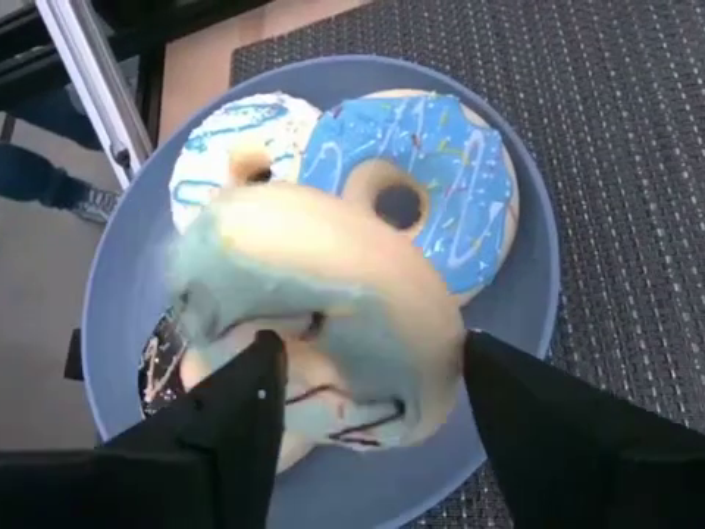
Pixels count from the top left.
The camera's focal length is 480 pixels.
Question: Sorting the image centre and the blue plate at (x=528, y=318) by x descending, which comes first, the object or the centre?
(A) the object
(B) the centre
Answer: (A)

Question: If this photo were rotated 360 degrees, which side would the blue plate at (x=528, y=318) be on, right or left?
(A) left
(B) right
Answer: (B)

